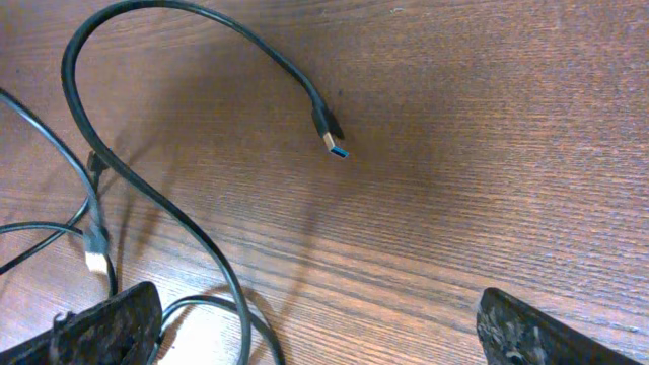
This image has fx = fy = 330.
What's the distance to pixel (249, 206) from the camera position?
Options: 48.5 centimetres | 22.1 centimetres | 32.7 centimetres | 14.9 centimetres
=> 22.1 centimetres
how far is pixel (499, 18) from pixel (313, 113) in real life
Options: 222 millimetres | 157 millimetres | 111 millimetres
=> 111 millimetres
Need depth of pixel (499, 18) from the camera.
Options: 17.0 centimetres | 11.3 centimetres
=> 17.0 centimetres
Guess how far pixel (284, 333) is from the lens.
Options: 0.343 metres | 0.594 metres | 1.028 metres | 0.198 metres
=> 0.198 metres
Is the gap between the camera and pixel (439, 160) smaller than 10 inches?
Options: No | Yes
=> Yes
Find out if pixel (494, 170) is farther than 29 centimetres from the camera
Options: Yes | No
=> No
